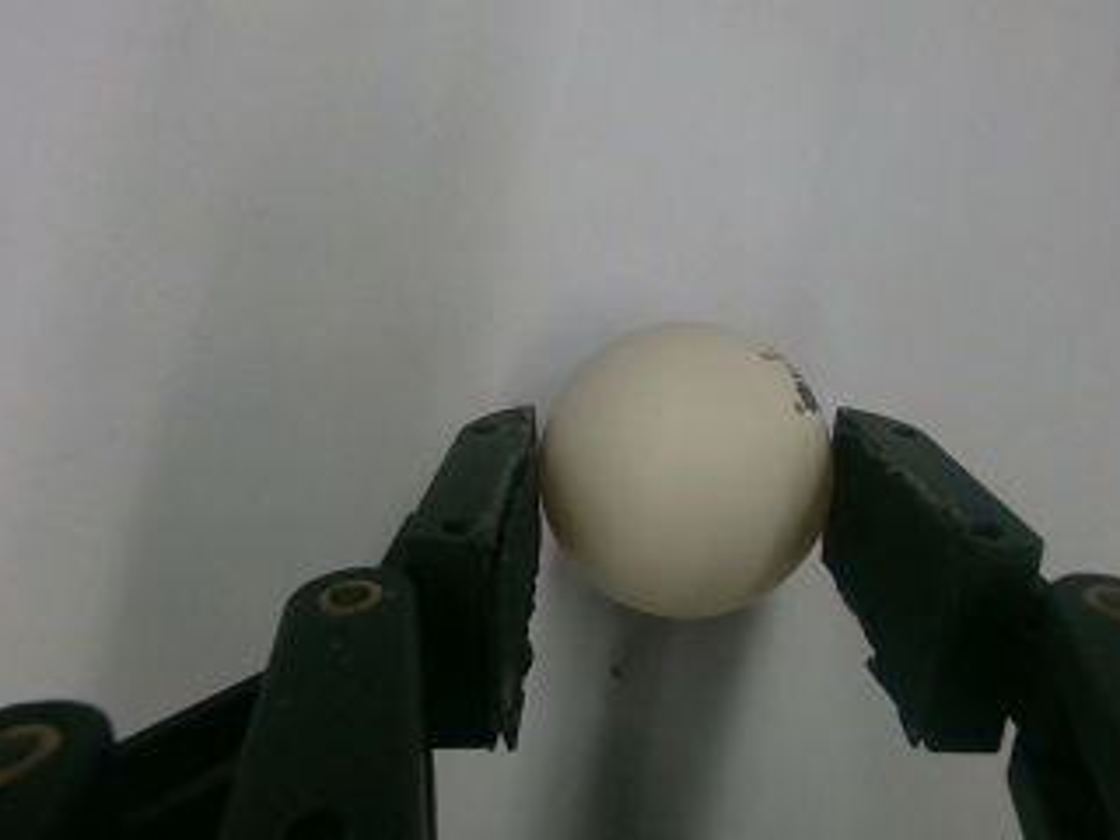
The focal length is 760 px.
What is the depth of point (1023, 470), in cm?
13.3
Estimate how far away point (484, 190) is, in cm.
13.8
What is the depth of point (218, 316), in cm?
13.7
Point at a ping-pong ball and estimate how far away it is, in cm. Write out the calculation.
Location: (684, 439)
Edge pixels: (686, 323), (686, 617)
Size in the image = 617 − 323 = 294 px
Real size ≈ 3.4 cm
Depth = focal length × real size ÷ size in the image = 760 × 3.4 ÷ 294 = 8.8 cm
